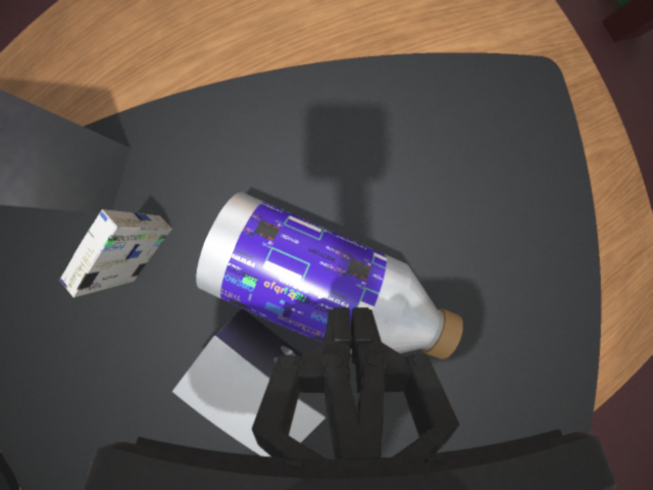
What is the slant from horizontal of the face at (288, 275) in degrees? 4
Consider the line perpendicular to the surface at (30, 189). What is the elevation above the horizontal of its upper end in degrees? 0
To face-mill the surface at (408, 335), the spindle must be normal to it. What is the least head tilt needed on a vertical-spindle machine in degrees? 32
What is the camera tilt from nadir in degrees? 3
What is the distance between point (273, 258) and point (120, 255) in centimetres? 9.7
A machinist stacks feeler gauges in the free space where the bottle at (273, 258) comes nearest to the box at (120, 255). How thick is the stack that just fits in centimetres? 4.6
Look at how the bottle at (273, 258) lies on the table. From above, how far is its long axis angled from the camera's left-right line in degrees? 24
